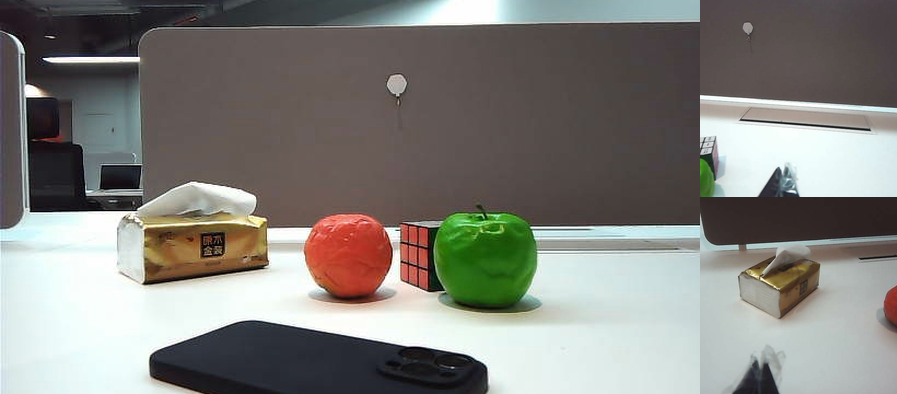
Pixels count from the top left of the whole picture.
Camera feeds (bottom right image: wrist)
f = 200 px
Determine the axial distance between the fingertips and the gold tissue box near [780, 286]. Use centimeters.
Roughly 21.5 cm
